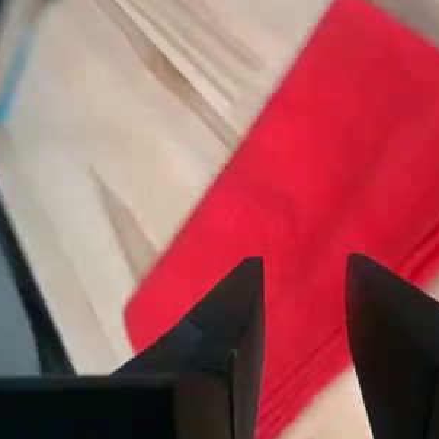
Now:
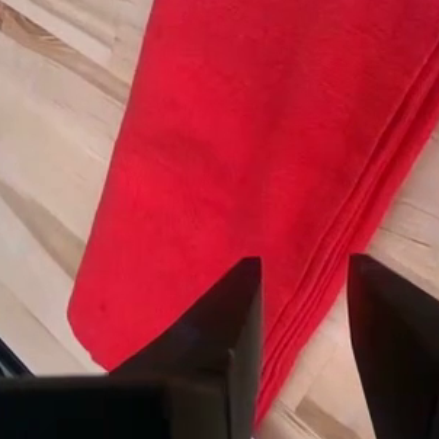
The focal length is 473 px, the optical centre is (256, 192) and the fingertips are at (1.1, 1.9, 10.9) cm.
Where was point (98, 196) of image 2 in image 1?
[185, 218]
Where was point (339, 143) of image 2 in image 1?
[398, 224]
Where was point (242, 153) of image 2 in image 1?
[316, 211]
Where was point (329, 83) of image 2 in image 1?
[402, 175]
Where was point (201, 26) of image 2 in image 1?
[313, 108]
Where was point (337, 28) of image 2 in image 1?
[420, 137]
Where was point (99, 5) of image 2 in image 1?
[235, 71]
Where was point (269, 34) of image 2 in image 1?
[366, 127]
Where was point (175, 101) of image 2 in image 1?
[276, 157]
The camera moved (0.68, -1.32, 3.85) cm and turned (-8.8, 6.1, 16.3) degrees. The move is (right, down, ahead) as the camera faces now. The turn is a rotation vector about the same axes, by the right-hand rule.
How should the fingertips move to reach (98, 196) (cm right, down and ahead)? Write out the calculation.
Same point in image 1: (185, 218)
Lens distortion: small
Corrected for the turn = (185, 218) rotated by (8.8, -6.1, -16.3) degrees = (133, 172)
Disparity in x = 133 − 98 = 35 px
Pixels from centre = 133 − 256 = -123 px
Depth = (focal length × move right − pixels from centre × move ahead) / disparity = (473 × 0.68 − (-123) × 3.85) / 35 = (321.64 − (-473.55)) / 35 = 795.19 / 35 = 22.7 cm
Right of the camera = (x − centre x) × depth / focal length = (98 − 256) × 22.7 / 473 = -7.6 cm
Down from the camera = (y − centre y) × depth / focal length = (196 − 192) × 22.7 / 473 = 0.2 cm
From the fingertips = (right, down, depth) − fingertips = (-7.6, 0.2, 22.7) − (1.1, 1.9, 10.9) = (-8.7, -1.7, 11.8) cm
Between the fingers? no
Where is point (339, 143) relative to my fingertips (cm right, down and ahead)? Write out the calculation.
Same point in image 1: (398, 224)
Lens distortion: small
Corrected for the turn = (398, 224) rotated by (8.8, -6.1, -16.3) degrees = (339, 119)
Disparity in y = 119 − 143 = -24 px
Pixels from centre = 119 − 192 = -73 px
Depth = (focal length × move down − pixels from centre × move ahead) / disparity = (473 × (-1.32) − (-73) × 3.85) / (-24) = (-624.36 − (-281.05)) / (-24) = -343.31 / (-24) = 14.3 cm
Right of the camera = (x − centre x) × depth / focal length = (339 − 256) × 14.3 / 473 = 2.5 cm
Down from the camera = (y − centre y) × depth / focal length = (143 − 192) × 14.3 / 473 = -1.5 cm
From the fingertips = (right, down, depth) − fingertips = (2.5, -1.5, 14.3) − (1.1, 1.9, 10.9) = (1.4, -3.4, 3.4) cm
Between the fingers? no
